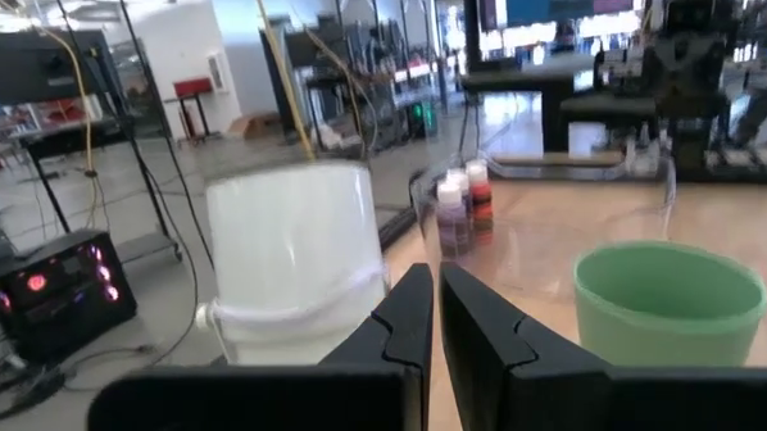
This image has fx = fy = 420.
Input: Moving forward 20 cm along where it's aimed, does the hand stay short of the pale jug? Return JSON.
Output: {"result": false}
Input: Compared with the jaws, is the pale jug on the left or the right? Return JSON.
Output: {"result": "left"}
